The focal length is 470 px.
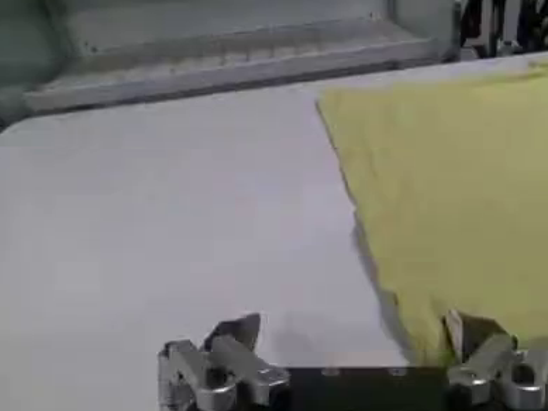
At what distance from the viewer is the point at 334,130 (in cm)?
46.0

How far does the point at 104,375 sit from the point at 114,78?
0.985m

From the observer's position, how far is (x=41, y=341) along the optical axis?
0.259m

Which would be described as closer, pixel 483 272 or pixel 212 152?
pixel 483 272

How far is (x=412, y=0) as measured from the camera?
1.139m

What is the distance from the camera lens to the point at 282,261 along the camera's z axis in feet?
0.943

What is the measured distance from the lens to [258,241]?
1.022ft

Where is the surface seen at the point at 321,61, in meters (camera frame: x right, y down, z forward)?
(0.110, -0.323, 1.039)

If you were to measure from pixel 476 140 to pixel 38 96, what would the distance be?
0.962m

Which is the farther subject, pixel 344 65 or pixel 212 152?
pixel 344 65

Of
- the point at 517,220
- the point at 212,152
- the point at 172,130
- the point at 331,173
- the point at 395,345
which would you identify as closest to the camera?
the point at 395,345

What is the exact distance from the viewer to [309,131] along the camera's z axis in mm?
476

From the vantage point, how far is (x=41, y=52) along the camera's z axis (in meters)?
1.220

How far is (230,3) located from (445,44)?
25.17 inches

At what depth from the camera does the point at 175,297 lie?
0.273 m

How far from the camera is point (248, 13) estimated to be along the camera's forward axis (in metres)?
1.334

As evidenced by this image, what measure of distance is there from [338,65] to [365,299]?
885mm

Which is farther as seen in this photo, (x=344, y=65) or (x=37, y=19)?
(x=37, y=19)

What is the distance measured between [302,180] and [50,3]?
1197 millimetres

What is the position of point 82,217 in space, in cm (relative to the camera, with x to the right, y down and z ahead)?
(-14.8, 0.9, 38.1)

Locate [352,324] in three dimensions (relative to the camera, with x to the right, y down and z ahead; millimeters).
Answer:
(40, 60, 230)

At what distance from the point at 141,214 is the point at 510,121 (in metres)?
0.340

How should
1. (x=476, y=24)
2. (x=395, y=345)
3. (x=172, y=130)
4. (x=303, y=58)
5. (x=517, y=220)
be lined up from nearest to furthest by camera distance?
(x=395, y=345)
(x=517, y=220)
(x=172, y=130)
(x=303, y=58)
(x=476, y=24)
